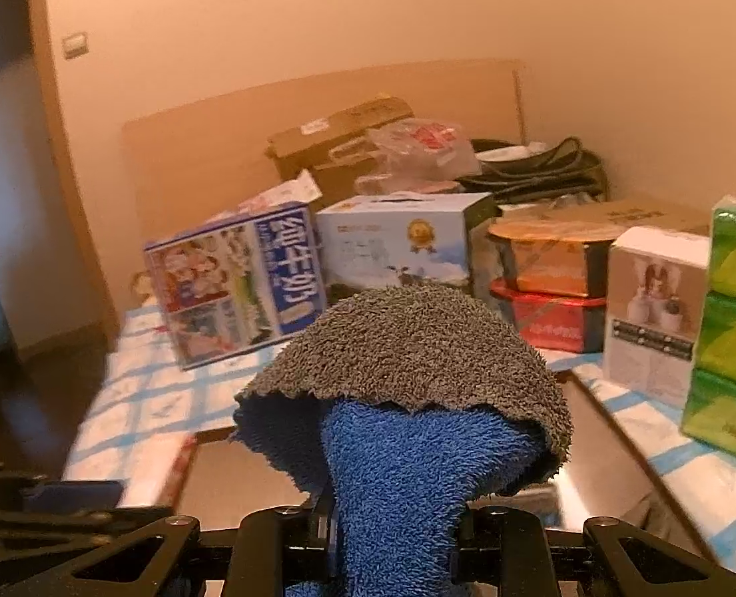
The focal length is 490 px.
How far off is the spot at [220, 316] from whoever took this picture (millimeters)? approximately 813 millimeters
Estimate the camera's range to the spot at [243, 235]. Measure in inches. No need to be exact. approximately 31 inches
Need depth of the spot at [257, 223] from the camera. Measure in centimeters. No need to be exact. approximately 80 centimeters
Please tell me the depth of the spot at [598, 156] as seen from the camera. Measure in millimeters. approximately 1359 millimeters
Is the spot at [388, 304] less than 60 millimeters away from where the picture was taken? no
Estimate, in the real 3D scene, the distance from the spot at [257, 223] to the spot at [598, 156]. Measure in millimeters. approximately 1083 millimeters
